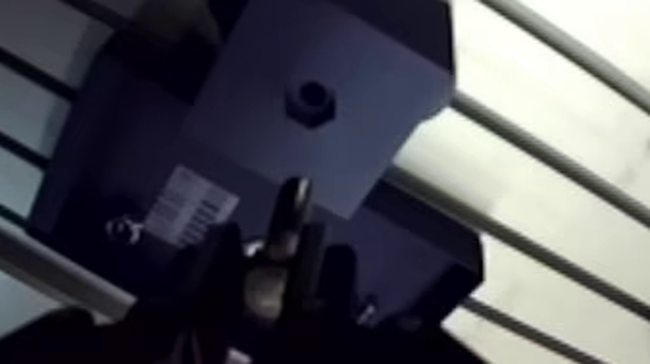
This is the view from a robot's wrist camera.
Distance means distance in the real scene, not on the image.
Say how far pixel (470, 112) is from pixel (68, 0). -> 0.199 m
What is the depth value of pixel (354, 218)? -> 0.368 m
How far away from the viewer does pixel (68, 0) sit? -> 0.332 m
What is the depth value of pixel (224, 143)? -> 0.276 m
Compare pixel (139, 228) with pixel (570, 124): which one is closer to the camera? -> Pixel (570, 124)
What is the true 3D distance from pixel (224, 143) to pixel (139, 228)? -> 0.126 m
What's the range from the camera to pixel (506, 247)? -> 0.375 m
In this picture, how far from the camera is pixel (470, 112)? -> 0.340 m
